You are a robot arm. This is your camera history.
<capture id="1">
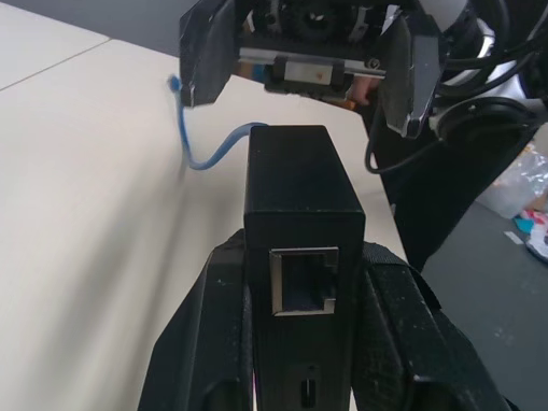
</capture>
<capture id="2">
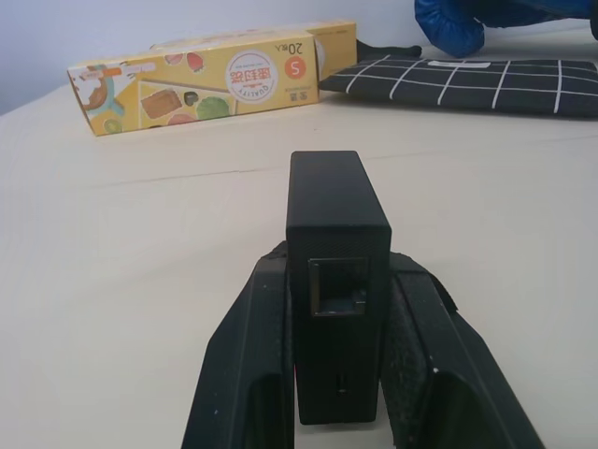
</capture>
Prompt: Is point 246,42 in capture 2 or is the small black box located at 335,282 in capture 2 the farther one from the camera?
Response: Point 246,42 in capture 2.

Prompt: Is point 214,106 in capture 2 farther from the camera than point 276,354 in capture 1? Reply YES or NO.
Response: YES.

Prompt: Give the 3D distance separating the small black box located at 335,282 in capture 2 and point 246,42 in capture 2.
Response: About 29.2 centimetres.

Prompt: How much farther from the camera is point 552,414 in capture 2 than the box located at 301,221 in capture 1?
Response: 2.0 centimetres.

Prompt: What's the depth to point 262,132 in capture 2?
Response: About 29.4 centimetres.

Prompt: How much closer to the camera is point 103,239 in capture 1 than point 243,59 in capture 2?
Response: 5.2 centimetres.

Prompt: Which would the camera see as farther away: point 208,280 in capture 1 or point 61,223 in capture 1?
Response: Point 61,223 in capture 1.

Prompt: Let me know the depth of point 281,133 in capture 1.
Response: About 11.8 centimetres.

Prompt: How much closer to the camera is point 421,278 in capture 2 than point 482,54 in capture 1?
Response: 22.0 centimetres.

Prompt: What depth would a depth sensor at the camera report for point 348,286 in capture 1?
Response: About 7.6 centimetres.

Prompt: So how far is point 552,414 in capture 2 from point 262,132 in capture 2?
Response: About 25.4 centimetres.

